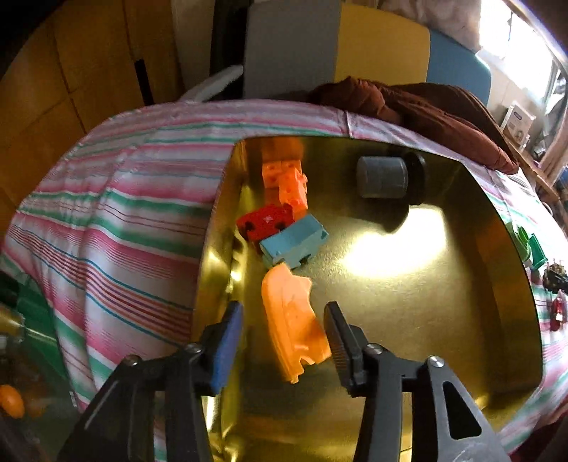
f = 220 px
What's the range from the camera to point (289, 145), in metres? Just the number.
0.198
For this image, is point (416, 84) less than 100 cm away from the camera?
Yes
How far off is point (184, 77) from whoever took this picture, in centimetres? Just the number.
89.5
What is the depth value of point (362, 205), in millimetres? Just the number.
209
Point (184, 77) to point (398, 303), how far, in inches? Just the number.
57.2
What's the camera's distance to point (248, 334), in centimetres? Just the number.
14.5
